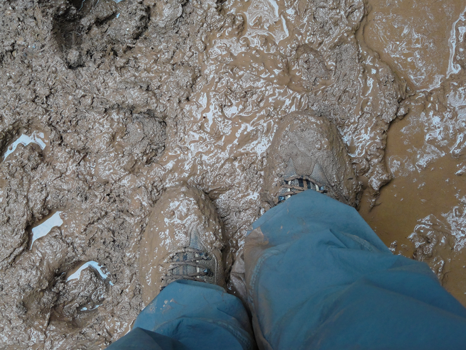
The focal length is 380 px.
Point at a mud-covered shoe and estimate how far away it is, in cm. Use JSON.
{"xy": [181, 242], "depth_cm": 53.1}
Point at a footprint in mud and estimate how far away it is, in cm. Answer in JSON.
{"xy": [82, 292], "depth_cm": 58.4}
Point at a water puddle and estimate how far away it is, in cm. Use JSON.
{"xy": [91, 266], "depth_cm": 58.7}
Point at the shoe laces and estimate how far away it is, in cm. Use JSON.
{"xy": [301, 182], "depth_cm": 53.9}
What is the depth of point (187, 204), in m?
0.527
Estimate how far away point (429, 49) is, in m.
0.525
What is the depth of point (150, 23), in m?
0.545
